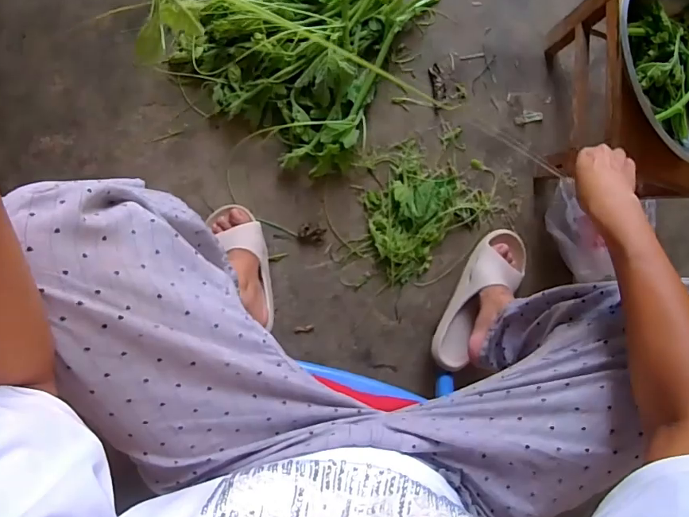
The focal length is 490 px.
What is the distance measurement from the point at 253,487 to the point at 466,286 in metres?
0.580

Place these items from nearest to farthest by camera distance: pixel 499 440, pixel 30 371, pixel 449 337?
pixel 30 371
pixel 499 440
pixel 449 337

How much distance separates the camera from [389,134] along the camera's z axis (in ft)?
2.694

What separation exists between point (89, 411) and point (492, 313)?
0.566m

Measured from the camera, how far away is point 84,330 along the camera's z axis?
0.325 metres

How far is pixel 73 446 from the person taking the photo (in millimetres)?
253

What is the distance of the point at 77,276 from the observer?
12.54 inches

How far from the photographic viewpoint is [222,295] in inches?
17.49

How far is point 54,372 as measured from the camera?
315 millimetres

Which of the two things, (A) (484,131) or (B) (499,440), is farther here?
(A) (484,131)

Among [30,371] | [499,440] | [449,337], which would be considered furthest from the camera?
[449,337]

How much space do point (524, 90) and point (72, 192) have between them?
76.3cm

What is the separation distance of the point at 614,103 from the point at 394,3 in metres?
0.399

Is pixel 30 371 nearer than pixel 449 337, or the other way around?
pixel 30 371

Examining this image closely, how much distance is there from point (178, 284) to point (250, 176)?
43.7 centimetres

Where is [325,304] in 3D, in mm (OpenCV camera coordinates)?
(-31, 76, 824)

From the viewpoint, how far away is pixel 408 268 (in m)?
0.830

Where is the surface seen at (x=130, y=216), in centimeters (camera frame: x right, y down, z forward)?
(-17.6, -3.3, 37.6)

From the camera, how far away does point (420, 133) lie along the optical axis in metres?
0.817

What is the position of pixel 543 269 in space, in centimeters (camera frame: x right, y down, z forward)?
(36.5, 2.9, 84.0)

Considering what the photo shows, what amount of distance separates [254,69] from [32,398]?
62.5cm

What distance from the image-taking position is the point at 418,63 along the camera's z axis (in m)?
0.785
